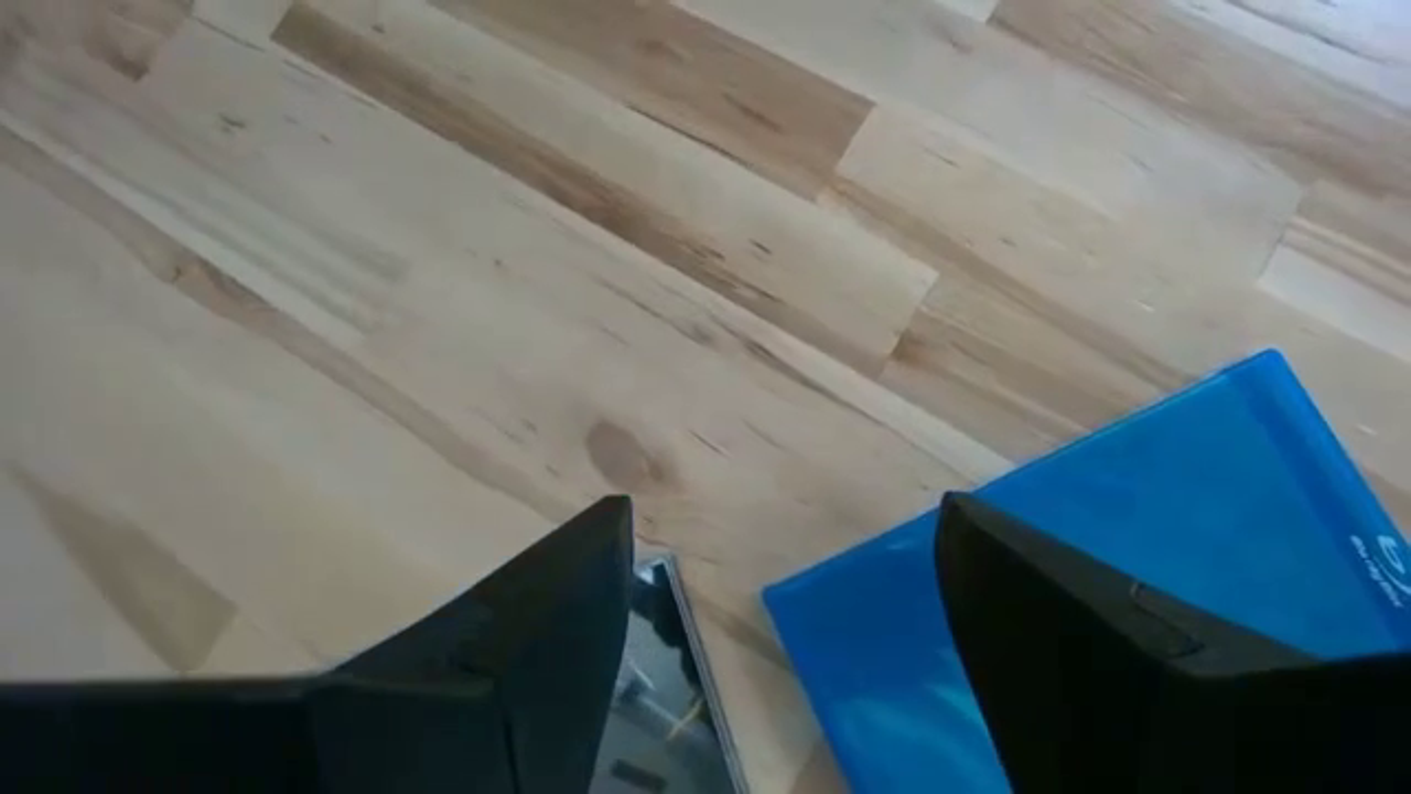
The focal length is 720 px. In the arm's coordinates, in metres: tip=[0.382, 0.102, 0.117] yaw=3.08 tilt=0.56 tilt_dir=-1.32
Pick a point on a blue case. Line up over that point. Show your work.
Blue case: pixel (1213, 495)
Going straight down, the gripper lands at: (823, 522)
Gap right in the image ≈ 0.115 m
Gap up in the image ≈ 0.008 m
Image right, in the arm's axes = (cos(yaw), sin(yaw)) = (cos(3.08), sin(3.08)) = (-0.998, 0.062)
Image up, in the arm's axes = (-sin(yaw), cos(yaw)) = (-0.062, -0.998)
Move = gap right · image right + gap up · image up = 0.115 · (-0.998, 0.062) + 0.008 · (-0.062, -0.998) = (-0.115, -0.001) m
Goal = tip + move = (0.382, 0.102) + (-0.115, -0.001) = (0.267, 0.101) m
Distance to move = √((-0.115)² + (-0.001)²) = 0.115 m
Lined up to begin with (within 0.02 m)? 0.115 ≥ 0.02, so no
